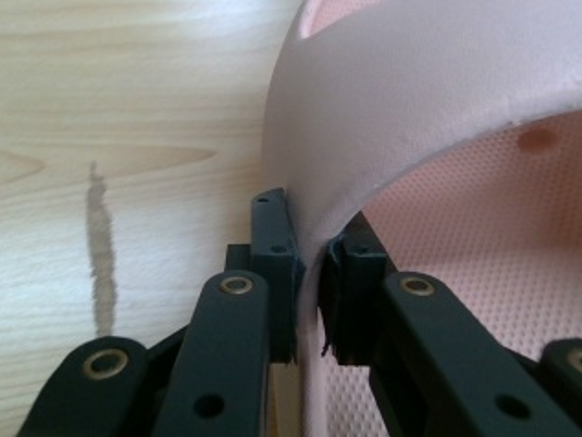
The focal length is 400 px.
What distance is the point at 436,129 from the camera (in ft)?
0.239

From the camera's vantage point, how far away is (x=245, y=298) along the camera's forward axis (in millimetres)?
71

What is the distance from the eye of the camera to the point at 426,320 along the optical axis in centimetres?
6.6

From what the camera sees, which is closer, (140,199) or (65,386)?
(65,386)

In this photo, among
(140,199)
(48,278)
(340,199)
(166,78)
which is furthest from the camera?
(166,78)

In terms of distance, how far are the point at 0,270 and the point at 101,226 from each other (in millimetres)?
39

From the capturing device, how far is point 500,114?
0.232 ft

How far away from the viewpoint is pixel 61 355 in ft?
0.450

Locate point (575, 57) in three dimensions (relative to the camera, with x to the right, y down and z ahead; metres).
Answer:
(0.049, -0.028, 0.072)

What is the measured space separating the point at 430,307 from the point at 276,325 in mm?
30

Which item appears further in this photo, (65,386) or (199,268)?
(199,268)

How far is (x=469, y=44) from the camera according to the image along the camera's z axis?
0.077 meters

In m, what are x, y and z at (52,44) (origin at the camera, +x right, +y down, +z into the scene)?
(-0.110, -0.080, 0.174)

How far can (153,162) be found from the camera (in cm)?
17.2

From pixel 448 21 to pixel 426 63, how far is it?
0.010 metres

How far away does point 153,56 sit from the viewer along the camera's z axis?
190 mm

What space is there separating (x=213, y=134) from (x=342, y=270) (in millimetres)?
126

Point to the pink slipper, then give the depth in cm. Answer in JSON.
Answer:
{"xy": [459, 109], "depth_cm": 7.2}
